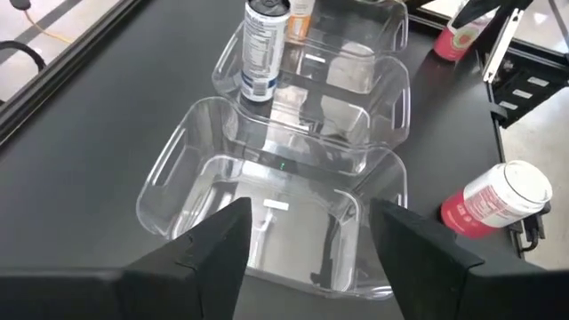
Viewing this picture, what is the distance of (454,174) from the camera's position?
0.458 meters

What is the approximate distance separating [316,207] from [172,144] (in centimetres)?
20.0

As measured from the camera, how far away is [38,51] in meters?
1.514

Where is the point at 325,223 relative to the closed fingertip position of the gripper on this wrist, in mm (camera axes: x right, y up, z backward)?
(41, -60, -270)

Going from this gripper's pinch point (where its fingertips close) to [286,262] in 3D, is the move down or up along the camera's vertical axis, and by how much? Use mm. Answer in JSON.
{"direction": "down", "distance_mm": 101}

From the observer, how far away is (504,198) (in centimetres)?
32.0

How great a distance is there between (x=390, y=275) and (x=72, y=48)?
54.9cm

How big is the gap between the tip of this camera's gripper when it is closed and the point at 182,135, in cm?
23.6

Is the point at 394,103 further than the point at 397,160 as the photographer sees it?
Yes

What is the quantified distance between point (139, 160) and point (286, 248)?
22.7 centimetres

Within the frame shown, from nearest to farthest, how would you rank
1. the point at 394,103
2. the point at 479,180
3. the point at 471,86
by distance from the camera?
the point at 479,180 < the point at 394,103 < the point at 471,86

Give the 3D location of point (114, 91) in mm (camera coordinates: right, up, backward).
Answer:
(-262, 109, -433)

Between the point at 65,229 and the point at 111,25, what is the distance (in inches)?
14.28

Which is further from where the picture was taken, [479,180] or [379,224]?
[479,180]

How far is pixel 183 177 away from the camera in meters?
0.335

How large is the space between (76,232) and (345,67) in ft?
1.614

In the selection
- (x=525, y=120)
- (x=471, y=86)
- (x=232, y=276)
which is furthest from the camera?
(x=525, y=120)

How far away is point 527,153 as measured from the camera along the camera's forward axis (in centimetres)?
177.2

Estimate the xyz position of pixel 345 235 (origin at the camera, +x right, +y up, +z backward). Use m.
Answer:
(0.077, -0.094, -0.376)

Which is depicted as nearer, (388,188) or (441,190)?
(388,188)

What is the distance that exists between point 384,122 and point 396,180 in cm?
12.6

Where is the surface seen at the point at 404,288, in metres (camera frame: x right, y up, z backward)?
(0.034, -0.036, -0.082)

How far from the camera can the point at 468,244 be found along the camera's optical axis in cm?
6.9

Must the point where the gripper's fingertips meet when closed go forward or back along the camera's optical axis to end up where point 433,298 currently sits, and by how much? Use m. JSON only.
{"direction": "back", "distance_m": 0.040}

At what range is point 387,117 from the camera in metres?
0.414

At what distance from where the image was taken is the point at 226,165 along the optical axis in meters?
0.398

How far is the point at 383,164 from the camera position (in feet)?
1.142
